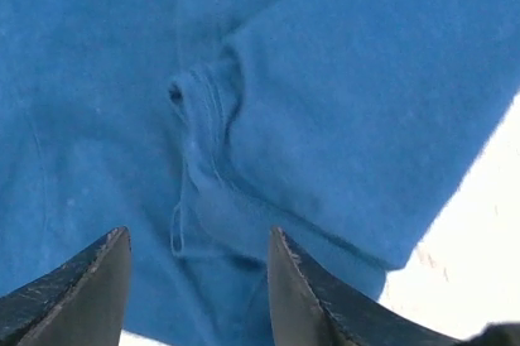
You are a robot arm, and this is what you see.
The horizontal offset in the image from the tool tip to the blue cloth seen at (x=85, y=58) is 51 mm to the left.
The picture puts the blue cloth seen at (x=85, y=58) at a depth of 213 mm.
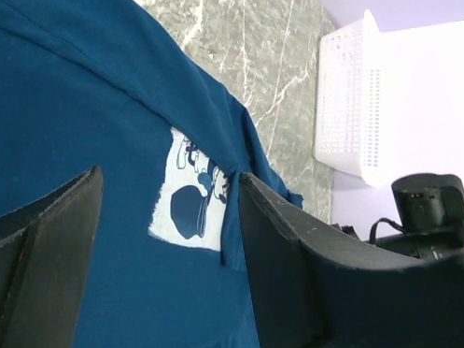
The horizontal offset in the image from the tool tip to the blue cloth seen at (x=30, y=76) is 104 mm to the left.
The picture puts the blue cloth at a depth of 257 mm.
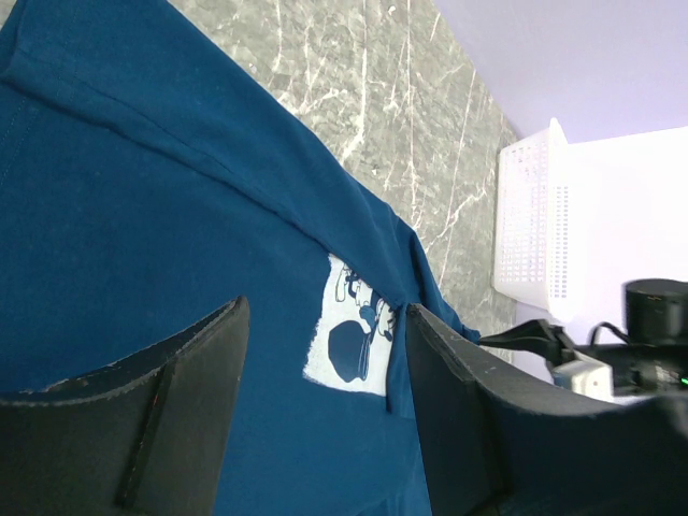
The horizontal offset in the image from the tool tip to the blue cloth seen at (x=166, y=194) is 104 mm to the left.
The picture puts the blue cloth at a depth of 257 mm.
